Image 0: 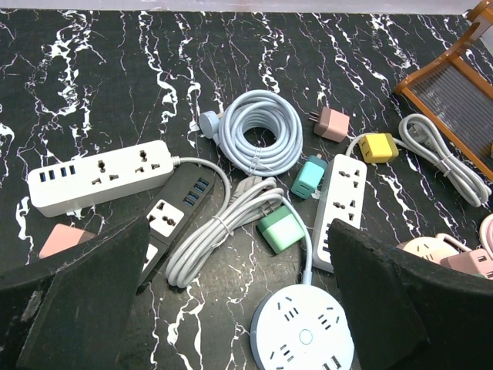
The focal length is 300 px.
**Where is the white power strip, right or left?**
Left

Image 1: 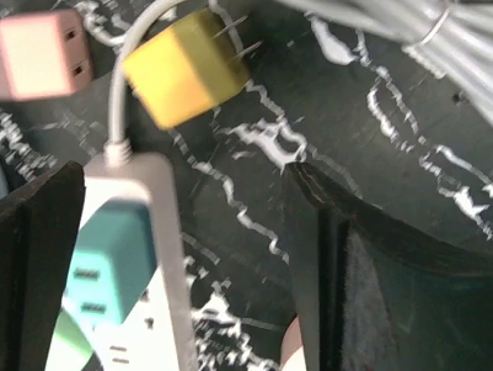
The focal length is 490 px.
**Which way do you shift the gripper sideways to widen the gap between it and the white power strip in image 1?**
Right

